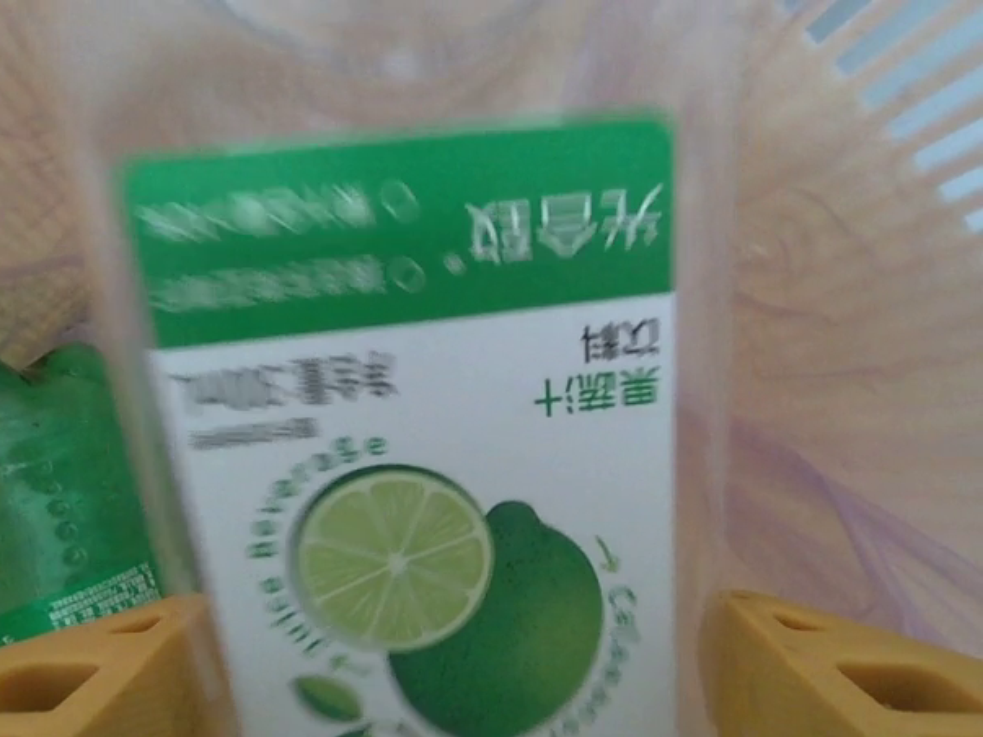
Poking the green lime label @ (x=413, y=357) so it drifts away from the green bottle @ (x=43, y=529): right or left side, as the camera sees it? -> left
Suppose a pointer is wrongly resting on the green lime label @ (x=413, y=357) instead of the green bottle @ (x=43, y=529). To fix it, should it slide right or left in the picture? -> left
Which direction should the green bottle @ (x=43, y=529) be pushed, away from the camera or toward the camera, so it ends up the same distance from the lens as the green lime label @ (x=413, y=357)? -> toward the camera
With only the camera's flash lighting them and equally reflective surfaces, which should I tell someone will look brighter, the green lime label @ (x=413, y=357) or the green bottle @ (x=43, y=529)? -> the green lime label
